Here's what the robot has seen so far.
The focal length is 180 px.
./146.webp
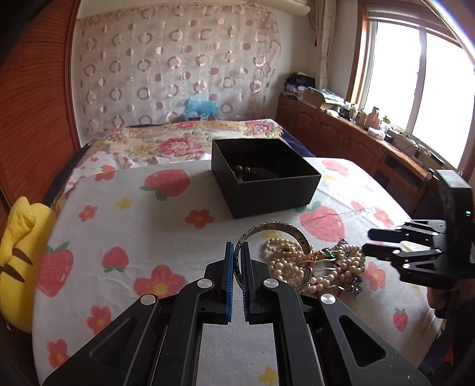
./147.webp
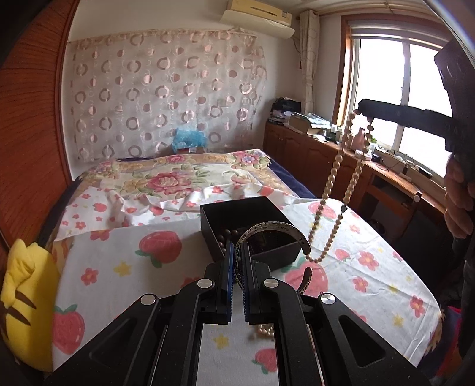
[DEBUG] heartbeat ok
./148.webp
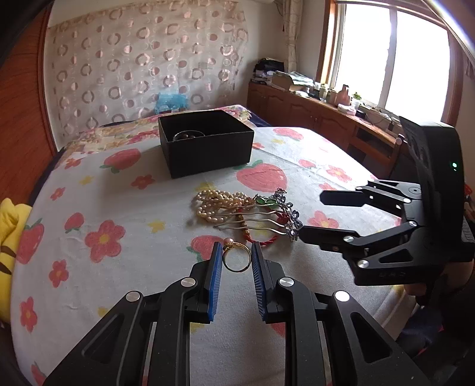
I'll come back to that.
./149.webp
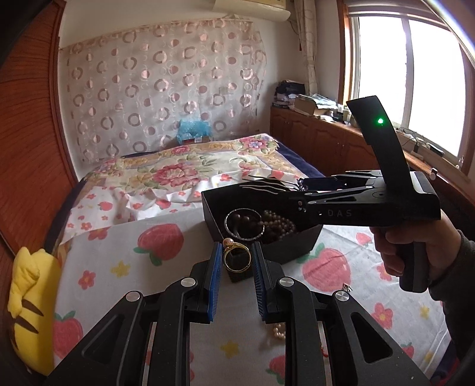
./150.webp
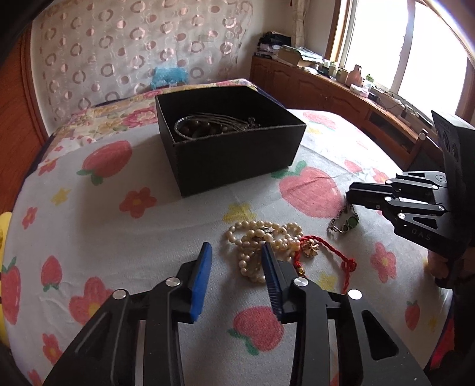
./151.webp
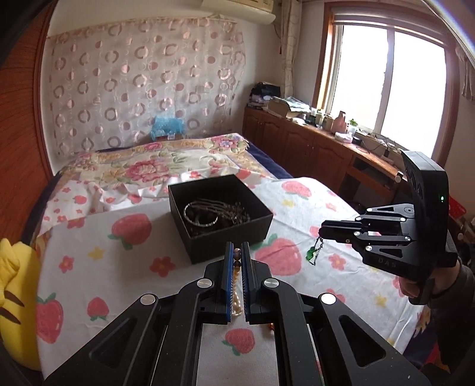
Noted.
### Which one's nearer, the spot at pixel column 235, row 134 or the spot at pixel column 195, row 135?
The spot at pixel column 235, row 134 is the nearer one.

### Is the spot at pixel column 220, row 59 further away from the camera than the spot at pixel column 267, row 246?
Yes

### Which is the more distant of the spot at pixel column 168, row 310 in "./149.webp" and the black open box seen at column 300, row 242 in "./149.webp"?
It would be the black open box seen at column 300, row 242 in "./149.webp".

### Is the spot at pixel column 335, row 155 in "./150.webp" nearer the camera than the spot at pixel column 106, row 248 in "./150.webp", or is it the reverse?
The spot at pixel column 106, row 248 in "./150.webp" is in front.

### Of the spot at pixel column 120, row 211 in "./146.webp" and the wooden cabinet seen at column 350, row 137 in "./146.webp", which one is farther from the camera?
I think the wooden cabinet seen at column 350, row 137 in "./146.webp".

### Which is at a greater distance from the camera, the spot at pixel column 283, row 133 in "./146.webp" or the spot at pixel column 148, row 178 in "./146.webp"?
The spot at pixel column 283, row 133 in "./146.webp" is deeper.

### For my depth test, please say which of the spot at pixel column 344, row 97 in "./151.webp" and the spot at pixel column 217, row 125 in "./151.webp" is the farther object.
The spot at pixel column 217, row 125 in "./151.webp" lies farther out.

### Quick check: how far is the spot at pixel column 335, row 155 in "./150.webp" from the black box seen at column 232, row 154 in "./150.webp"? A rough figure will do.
That's roughly 7 inches.

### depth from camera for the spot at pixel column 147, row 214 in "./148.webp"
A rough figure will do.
It's about 8 inches away.

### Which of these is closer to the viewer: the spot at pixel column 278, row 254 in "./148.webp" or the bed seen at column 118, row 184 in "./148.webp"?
The spot at pixel column 278, row 254 in "./148.webp" is in front.

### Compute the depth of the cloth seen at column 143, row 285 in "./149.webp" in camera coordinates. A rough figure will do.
Looks like 8 inches.

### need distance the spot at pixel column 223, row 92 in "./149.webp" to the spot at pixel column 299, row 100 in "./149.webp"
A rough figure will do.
Approximately 33 inches.

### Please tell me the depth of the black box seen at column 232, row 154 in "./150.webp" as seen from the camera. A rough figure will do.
6 inches.

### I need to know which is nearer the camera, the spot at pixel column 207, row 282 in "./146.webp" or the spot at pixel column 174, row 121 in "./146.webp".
The spot at pixel column 207, row 282 in "./146.webp" is closer.

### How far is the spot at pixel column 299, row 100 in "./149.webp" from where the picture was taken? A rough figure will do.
Maybe 63 inches.

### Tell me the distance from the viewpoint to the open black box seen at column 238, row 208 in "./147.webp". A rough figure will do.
It's about 13 inches away.

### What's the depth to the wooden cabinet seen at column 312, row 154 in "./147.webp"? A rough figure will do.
Maybe 63 inches.

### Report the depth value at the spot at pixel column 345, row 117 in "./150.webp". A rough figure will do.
The depth is 43 inches.

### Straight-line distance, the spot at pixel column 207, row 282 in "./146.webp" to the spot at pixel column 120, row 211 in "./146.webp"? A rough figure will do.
8 inches or so.

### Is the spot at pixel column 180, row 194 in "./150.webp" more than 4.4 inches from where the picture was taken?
Yes

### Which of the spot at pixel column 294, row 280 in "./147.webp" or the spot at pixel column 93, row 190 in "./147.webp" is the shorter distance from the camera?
The spot at pixel column 294, row 280 in "./147.webp" is in front.

